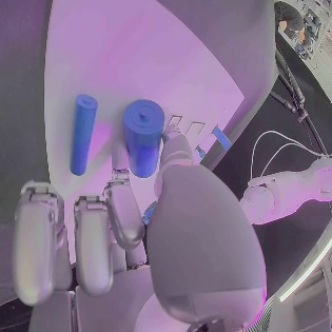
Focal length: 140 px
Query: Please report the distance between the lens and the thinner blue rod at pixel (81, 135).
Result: 85 millimeters.
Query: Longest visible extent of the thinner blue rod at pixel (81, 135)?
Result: 50 millimeters.
